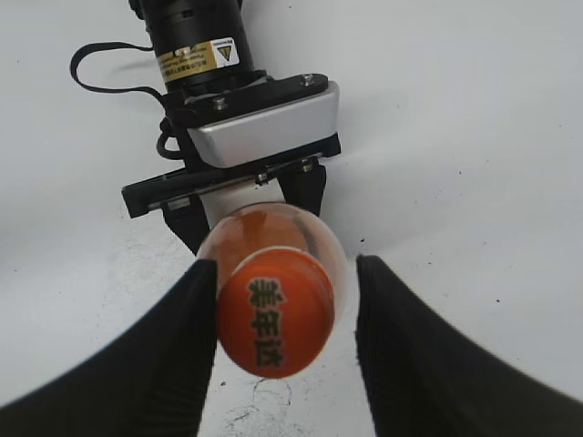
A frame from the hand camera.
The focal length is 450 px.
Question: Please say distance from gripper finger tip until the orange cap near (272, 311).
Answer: Around 15 mm

